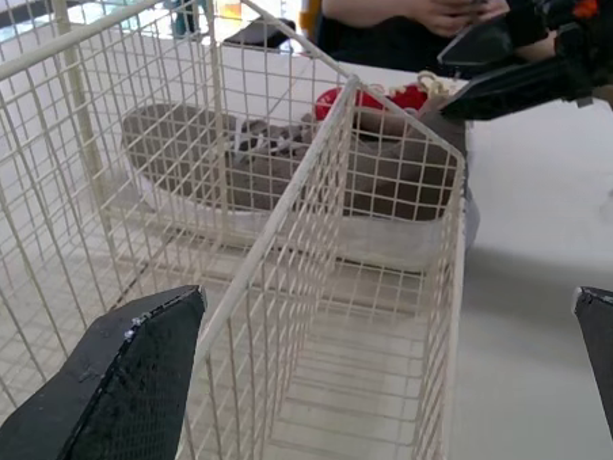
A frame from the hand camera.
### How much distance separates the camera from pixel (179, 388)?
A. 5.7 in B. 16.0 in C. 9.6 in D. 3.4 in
D

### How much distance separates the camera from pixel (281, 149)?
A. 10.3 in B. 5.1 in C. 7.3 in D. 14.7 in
D

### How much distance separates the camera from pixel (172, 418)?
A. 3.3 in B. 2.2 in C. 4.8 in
A

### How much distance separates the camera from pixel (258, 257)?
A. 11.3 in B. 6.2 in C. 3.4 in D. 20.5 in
B

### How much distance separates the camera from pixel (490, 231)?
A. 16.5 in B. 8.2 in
A

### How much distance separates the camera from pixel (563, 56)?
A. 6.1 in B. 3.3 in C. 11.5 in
C

